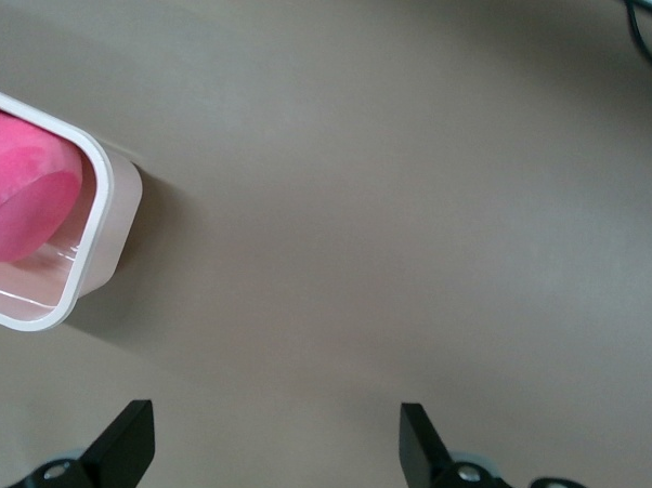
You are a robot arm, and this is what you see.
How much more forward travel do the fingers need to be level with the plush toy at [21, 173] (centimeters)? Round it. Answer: 31 centimeters
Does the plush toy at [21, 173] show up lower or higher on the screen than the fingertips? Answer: higher
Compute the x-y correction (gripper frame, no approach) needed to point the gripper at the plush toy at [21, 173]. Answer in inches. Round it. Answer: left: 12 inches; up: 5 inches
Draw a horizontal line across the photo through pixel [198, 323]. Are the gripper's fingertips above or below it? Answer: below
